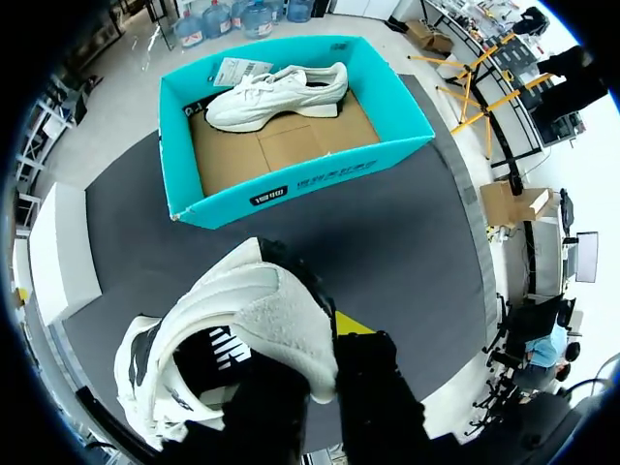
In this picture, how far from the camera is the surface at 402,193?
I'd estimate 42.5 centimetres.
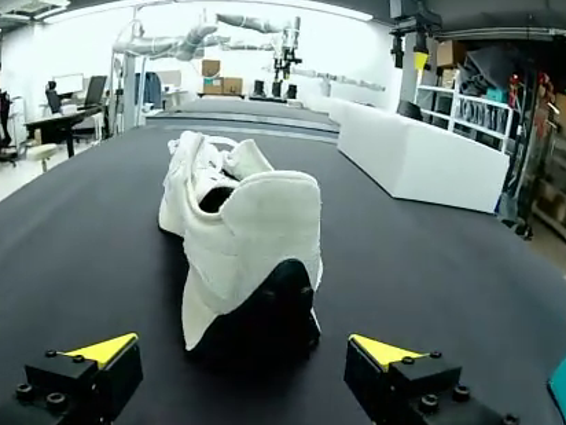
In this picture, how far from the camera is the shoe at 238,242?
I'd estimate 13.4 centimetres.
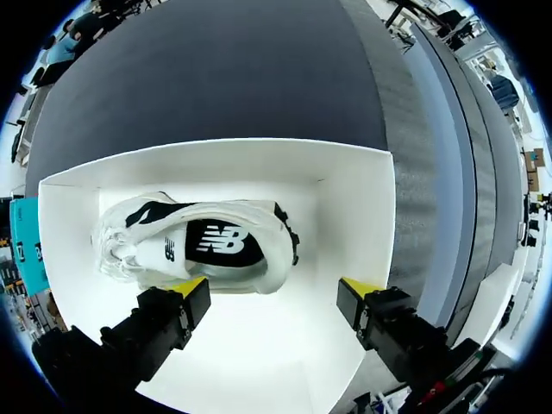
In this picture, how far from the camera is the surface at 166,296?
I'd estimate 7.1 centimetres.
